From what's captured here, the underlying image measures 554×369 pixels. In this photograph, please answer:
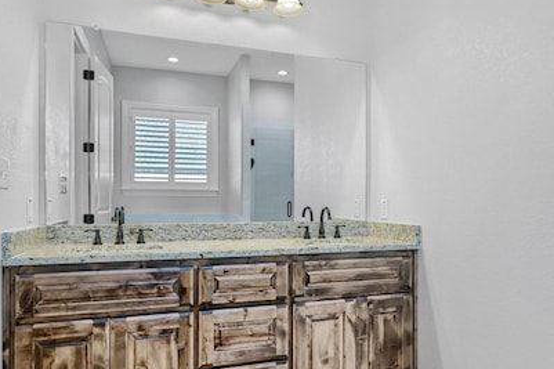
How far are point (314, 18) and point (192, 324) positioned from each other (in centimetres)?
193

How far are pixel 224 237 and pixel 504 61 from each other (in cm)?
165

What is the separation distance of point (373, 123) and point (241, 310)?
4.78 feet

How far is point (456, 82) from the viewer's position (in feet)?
6.75

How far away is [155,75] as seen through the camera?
8.13 feet

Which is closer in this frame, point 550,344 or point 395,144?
point 550,344

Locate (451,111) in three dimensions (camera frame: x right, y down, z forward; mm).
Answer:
(838, -349, 2080)

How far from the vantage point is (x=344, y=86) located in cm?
279

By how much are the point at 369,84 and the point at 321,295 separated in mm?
1409

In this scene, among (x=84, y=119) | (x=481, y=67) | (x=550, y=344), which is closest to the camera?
(x=550, y=344)

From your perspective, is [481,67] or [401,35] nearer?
[481,67]

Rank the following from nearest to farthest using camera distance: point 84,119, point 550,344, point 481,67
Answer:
point 550,344 → point 481,67 → point 84,119

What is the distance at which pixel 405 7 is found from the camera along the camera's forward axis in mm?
2465

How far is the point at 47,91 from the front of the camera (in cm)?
225

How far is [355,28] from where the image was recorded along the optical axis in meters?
2.82

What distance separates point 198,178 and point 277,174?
0.47 meters

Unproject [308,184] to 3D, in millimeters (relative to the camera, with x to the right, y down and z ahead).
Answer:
(204, 3, 2744)

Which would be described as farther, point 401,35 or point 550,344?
point 401,35

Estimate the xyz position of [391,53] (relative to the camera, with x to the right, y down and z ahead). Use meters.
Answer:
(0.68, -0.77, 2.59)

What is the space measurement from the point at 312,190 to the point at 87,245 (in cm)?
131

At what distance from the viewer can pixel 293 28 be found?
2705 mm

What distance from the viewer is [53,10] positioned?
7.57ft

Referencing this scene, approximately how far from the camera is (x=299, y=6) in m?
2.58
